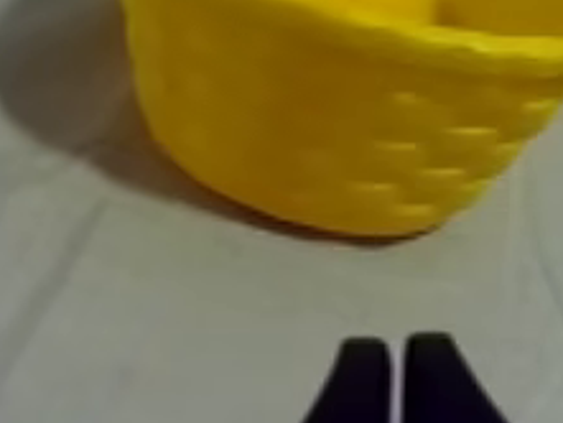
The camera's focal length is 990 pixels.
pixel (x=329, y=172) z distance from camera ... 35.6 centimeters
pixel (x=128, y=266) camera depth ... 36.8 centimeters
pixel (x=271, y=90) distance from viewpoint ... 33.1 centimeters
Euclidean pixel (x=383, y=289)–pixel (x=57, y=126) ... 15.4 centimeters
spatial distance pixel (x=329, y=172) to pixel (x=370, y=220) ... 3.4 centimeters
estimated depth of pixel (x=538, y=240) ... 41.6 centimeters
